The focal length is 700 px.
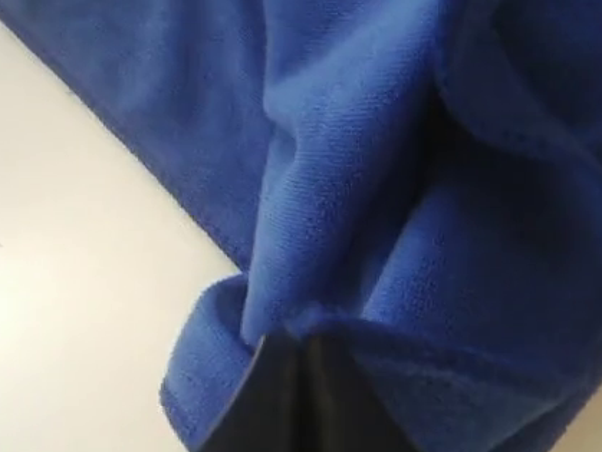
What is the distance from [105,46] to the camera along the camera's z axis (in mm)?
261

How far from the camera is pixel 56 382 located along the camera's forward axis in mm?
276

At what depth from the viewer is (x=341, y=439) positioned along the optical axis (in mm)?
84

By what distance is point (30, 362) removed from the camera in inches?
11.01

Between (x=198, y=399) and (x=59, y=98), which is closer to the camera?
(x=198, y=399)

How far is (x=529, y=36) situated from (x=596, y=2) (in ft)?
0.071

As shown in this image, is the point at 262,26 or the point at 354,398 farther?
the point at 262,26

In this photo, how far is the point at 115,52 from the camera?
0.853ft

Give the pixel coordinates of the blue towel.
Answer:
[410,142]

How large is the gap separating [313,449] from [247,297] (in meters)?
0.134

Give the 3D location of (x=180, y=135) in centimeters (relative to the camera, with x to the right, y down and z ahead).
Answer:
(-4.4, -3.3, 25.4)

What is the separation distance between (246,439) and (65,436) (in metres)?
0.215

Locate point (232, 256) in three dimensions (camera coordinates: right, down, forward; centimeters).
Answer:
(-2.4, 1.1, 25.0)

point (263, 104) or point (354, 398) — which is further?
point (263, 104)

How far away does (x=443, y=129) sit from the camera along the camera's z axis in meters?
0.212

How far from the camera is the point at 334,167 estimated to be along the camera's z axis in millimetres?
193

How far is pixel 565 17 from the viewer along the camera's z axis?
217 mm
